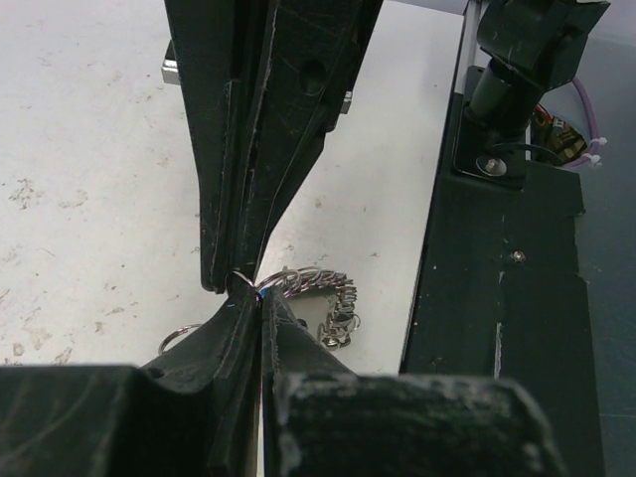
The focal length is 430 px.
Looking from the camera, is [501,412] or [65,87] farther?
[65,87]

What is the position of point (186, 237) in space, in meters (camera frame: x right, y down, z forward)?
(-0.112, -0.001, 0.356)

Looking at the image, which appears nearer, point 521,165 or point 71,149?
point 71,149

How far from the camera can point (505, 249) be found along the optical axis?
0.393 m

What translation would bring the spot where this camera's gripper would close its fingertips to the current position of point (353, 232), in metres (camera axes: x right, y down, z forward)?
(0.050, -0.024, 0.235)

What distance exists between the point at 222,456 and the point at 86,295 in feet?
0.964

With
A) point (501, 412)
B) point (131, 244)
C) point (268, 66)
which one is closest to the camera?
point (501, 412)

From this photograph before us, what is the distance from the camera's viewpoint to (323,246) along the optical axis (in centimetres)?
37.0

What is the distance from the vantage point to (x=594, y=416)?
0.313 meters

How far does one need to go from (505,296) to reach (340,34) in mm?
304

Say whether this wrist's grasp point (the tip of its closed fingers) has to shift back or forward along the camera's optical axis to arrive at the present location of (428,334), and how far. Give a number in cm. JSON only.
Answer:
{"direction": "forward", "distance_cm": 18.5}

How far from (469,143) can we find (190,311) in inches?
12.94

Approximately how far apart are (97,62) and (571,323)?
1.810 feet

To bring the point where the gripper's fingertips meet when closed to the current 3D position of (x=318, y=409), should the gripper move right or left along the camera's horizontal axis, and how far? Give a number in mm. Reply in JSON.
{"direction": "right", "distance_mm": 20}

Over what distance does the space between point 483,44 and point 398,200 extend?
0.535ft

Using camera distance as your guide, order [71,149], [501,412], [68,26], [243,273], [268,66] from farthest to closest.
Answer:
1. [68,26]
2. [71,149]
3. [243,273]
4. [268,66]
5. [501,412]

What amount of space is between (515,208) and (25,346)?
43.0 centimetres

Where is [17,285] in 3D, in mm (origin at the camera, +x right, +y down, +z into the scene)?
(-232, 36, 308)

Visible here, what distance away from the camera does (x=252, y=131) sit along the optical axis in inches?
5.04

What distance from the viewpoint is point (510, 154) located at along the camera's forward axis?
1.510 feet

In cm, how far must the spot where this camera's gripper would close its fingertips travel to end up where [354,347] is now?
18.7

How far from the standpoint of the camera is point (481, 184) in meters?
0.438

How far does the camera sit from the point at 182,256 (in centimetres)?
34.4

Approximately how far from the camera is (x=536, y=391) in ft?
1.039

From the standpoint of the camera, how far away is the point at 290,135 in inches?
5.10

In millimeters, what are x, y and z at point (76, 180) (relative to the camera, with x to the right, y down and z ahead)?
(-223, -54, 376)

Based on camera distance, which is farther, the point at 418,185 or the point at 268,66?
the point at 418,185
